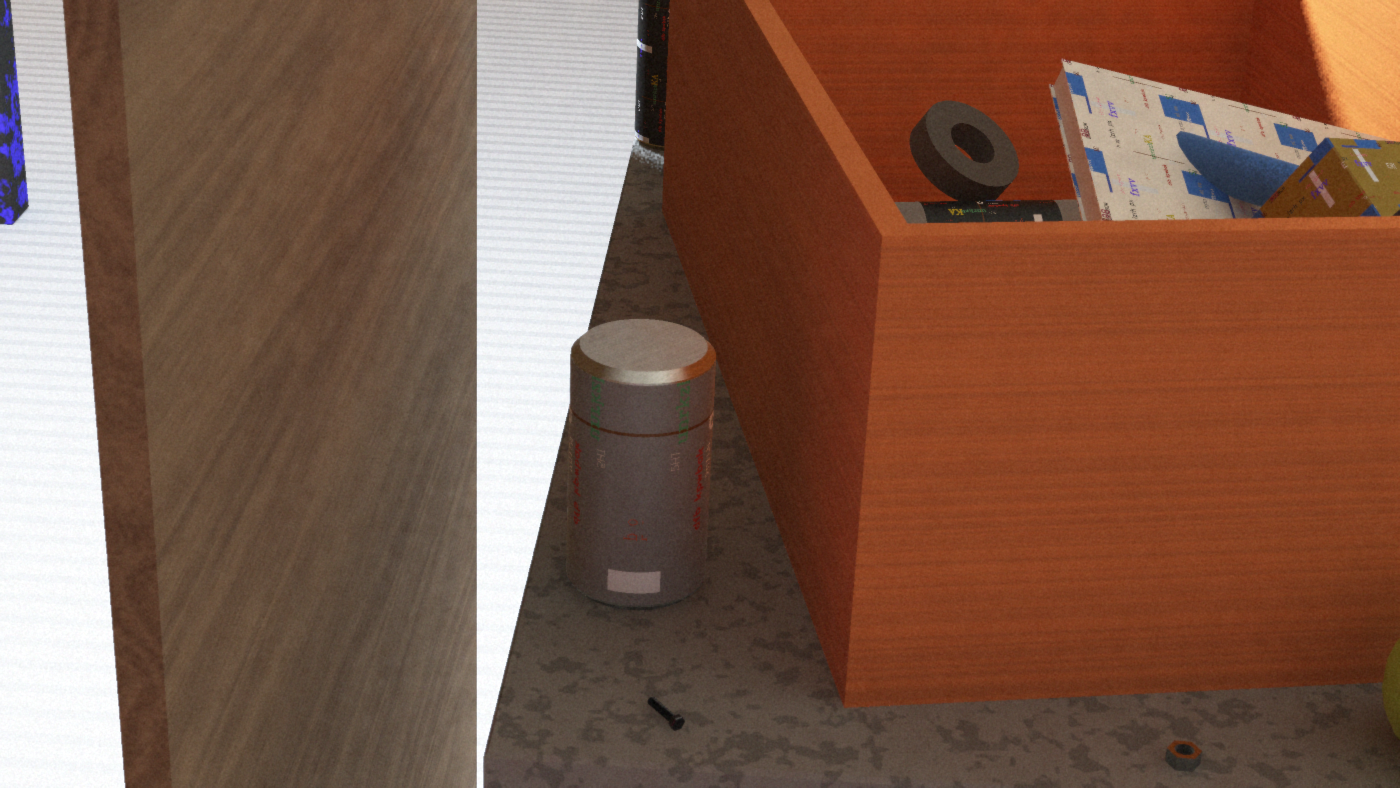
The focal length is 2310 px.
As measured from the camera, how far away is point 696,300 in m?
1.396

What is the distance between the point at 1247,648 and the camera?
1021 mm

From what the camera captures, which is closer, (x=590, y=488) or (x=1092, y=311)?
(x=1092, y=311)

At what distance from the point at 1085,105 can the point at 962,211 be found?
21.6cm

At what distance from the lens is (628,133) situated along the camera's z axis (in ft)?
12.995

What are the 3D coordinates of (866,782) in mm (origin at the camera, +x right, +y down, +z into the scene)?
(69, 161, 956)

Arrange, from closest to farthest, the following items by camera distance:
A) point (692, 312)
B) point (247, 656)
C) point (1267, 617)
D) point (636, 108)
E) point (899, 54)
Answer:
point (1267, 617), point (247, 656), point (692, 312), point (899, 54), point (636, 108)

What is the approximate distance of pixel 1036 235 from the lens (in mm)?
918

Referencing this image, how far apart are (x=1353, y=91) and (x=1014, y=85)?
23.5 centimetres

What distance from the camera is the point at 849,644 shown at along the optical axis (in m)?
0.989

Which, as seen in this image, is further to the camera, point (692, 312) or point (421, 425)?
point (421, 425)

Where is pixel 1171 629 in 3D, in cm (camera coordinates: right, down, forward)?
(20.6, 10.3, 101.1)

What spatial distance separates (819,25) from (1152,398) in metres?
0.587

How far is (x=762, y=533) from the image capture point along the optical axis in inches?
44.95

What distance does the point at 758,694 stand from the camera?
1.010 metres

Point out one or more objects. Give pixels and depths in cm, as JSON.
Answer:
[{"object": "bolt", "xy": [667, 714], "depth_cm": 98.5}]

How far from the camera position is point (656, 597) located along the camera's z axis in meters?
1.064

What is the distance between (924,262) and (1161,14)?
666 mm
